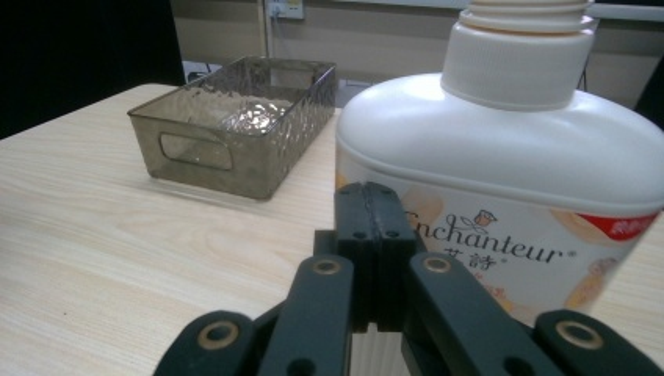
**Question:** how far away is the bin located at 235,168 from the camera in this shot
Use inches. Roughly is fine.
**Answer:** About 14 inches

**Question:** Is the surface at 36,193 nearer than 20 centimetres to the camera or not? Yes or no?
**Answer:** No

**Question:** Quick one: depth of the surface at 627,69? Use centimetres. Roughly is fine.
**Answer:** About 134 centimetres

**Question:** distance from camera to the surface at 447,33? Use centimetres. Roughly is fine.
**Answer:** About 144 centimetres

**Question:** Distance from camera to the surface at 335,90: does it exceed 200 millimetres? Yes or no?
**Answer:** Yes

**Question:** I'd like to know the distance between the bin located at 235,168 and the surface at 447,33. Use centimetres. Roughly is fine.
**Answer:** About 140 centimetres

